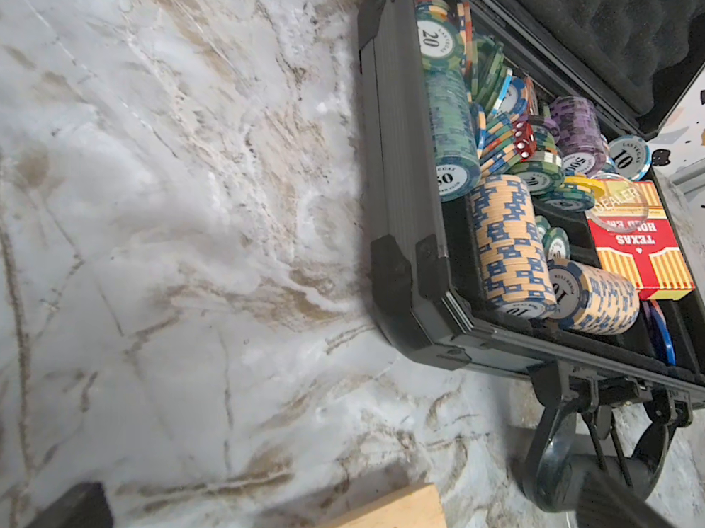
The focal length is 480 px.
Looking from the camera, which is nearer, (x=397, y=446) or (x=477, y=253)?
(x=397, y=446)

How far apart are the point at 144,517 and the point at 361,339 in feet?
0.344

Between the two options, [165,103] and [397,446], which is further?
[397,446]

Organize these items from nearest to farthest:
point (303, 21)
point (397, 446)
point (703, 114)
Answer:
1. point (397, 446)
2. point (303, 21)
3. point (703, 114)

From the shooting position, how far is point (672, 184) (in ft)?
2.193

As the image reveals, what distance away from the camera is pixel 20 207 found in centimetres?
14.4

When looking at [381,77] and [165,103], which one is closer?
[165,103]

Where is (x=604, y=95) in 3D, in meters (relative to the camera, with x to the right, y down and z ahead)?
(0.207, -0.130, 0.389)

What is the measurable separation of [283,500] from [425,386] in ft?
0.287

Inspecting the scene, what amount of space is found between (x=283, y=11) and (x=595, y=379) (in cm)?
24.5

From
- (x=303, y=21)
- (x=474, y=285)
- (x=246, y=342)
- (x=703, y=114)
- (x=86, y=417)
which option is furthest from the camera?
(x=703, y=114)

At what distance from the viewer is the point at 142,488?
143 millimetres

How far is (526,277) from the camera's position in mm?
237

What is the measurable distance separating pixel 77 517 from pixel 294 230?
14.0 cm

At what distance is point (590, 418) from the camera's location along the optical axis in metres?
0.270

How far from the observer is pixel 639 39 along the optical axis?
0.394m

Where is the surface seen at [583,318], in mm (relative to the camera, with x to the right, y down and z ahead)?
(132, 29, 277)

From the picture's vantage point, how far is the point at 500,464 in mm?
248

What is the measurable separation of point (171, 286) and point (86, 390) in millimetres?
41

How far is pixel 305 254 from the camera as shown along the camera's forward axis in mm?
210

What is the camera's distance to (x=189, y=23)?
0.211 metres

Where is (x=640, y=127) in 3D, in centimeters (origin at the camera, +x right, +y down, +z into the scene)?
(26.5, -11.9, 43.8)

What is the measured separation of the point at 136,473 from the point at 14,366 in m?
0.045
